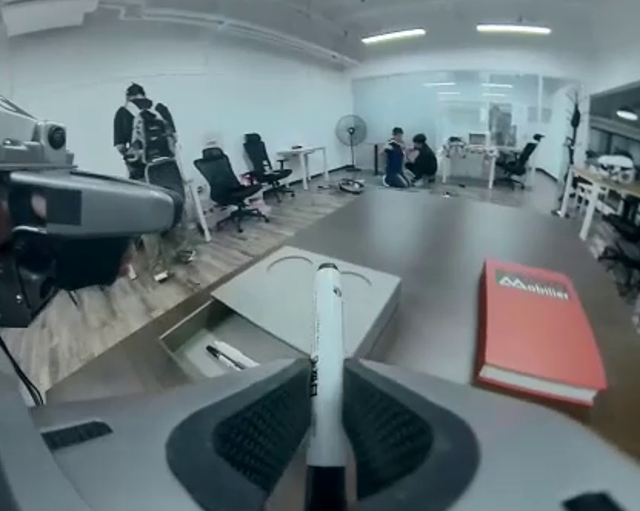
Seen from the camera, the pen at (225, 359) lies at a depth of 0.28 m.
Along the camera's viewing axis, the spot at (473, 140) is 3.32 m out.
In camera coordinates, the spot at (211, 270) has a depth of 2.01 m.
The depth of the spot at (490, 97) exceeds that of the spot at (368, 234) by 2.74 m.
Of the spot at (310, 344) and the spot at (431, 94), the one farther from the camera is the spot at (431, 94).
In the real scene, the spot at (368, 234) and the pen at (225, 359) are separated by 0.45 m, point to point.
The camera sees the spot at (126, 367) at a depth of 0.28 m.
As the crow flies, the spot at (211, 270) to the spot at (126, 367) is 1.86 m.
